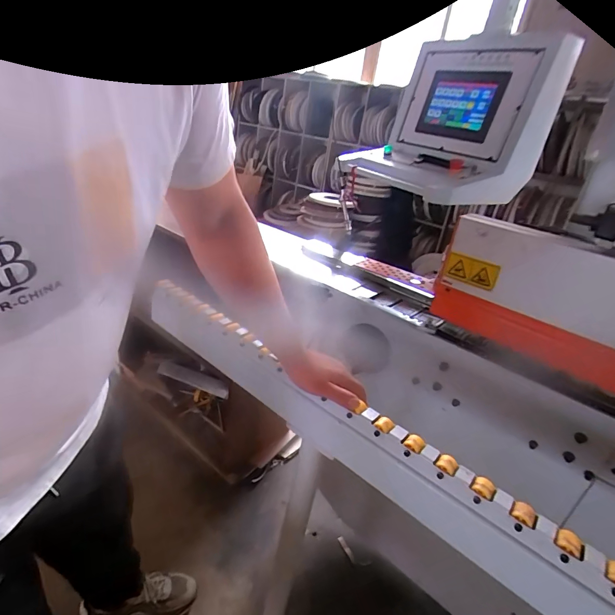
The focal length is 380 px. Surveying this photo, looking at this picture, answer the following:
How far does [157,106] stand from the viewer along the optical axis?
0.283 m

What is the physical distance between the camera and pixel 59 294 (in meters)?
0.261

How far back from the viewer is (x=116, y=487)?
1099 millimetres

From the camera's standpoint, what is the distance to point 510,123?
1.066m

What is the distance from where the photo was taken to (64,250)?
251mm

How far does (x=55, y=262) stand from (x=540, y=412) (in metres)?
0.831

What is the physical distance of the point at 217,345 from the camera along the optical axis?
76.7cm

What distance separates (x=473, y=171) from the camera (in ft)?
3.549

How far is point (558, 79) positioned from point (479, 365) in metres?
0.807

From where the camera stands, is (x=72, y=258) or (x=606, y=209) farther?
(x=606, y=209)

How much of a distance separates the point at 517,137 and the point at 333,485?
3.901ft

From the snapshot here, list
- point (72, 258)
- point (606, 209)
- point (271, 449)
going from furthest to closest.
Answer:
1. point (271, 449)
2. point (606, 209)
3. point (72, 258)

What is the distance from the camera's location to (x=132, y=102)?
0.259 metres

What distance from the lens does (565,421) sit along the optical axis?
2.372 feet

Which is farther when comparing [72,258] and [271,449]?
[271,449]

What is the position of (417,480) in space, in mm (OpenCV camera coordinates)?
(152, 238, 524)

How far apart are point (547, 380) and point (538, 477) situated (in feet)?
0.629

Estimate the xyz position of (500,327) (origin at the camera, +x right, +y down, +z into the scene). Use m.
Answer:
(0.396, 0.041, 0.782)

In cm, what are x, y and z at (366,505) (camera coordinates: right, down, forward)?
(18.4, 61.2, 117.5)

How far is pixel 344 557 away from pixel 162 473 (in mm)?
681

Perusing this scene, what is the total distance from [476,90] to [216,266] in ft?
3.538

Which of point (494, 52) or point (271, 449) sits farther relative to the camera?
point (271, 449)

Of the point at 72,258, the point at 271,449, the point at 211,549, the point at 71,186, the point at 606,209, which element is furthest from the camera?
the point at 271,449
